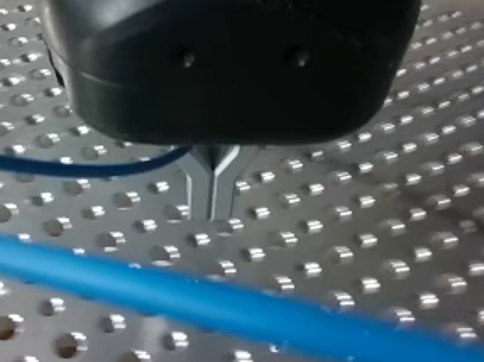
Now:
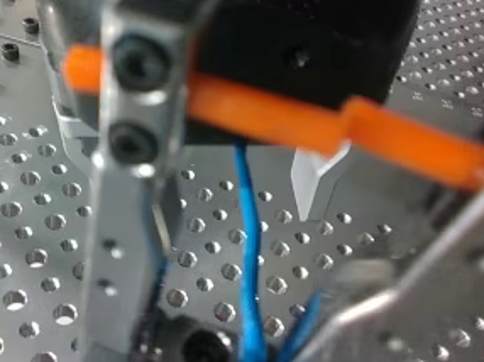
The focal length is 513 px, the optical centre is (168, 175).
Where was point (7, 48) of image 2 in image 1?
out of view
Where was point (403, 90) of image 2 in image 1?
out of view
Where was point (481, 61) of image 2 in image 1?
out of view
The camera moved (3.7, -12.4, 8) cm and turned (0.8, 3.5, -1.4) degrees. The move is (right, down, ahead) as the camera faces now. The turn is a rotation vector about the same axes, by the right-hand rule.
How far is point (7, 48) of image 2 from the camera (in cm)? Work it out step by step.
Match in image 1: out of view, so can't triangulate
Depth by eye ~ 29.9 cm
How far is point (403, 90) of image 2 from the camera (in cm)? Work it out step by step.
Match in image 1: out of view, so can't triangulate
Depth by eye ~ 34.0 cm
